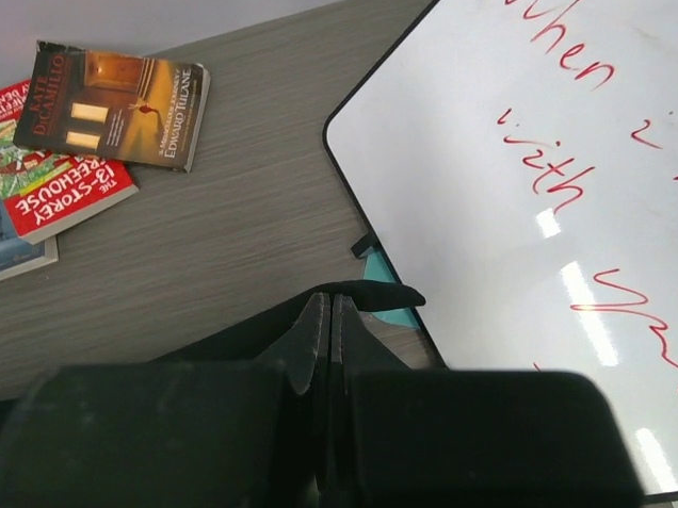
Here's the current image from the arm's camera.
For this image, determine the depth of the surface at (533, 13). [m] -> 0.305
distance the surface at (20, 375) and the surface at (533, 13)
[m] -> 0.604
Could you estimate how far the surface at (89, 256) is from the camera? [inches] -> 18.9
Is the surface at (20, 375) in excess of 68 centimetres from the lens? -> Nope.
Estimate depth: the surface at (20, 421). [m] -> 0.032
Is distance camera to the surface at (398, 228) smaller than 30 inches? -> Yep.
